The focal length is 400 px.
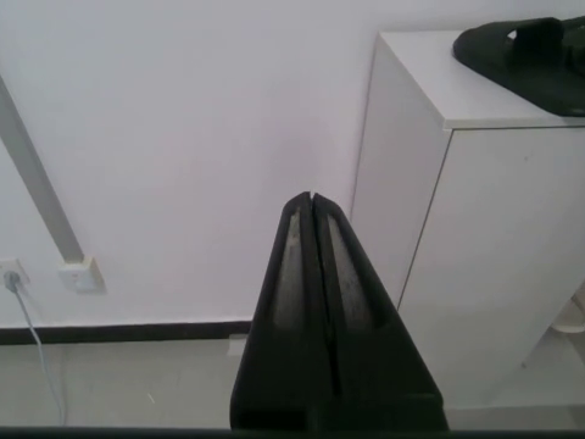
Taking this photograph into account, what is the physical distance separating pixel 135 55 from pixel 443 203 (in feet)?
1.317

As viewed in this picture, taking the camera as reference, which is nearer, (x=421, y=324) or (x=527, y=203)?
(x=527, y=203)

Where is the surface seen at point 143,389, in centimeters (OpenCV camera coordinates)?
(-31.0, 35.2, 80.0)

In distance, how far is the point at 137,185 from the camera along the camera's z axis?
1.997ft

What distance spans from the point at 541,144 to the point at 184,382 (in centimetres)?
76.4

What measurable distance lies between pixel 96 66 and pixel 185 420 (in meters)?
0.650

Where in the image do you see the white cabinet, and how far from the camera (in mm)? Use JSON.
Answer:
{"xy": [500, 233], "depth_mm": 386}

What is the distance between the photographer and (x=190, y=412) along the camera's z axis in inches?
30.56

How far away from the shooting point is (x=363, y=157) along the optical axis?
0.570 m

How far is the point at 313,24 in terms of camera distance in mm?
484

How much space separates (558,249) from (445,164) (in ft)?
0.636

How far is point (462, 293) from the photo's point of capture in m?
0.449

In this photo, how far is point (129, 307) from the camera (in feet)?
2.627

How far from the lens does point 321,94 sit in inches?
21.31

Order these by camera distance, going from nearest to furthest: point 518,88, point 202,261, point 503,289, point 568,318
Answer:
point 518,88 < point 503,289 < point 568,318 < point 202,261

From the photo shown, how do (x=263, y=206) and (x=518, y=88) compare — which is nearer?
(x=518, y=88)

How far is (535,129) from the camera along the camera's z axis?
1.018 feet

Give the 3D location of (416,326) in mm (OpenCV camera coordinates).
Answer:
(151, 131, 488)
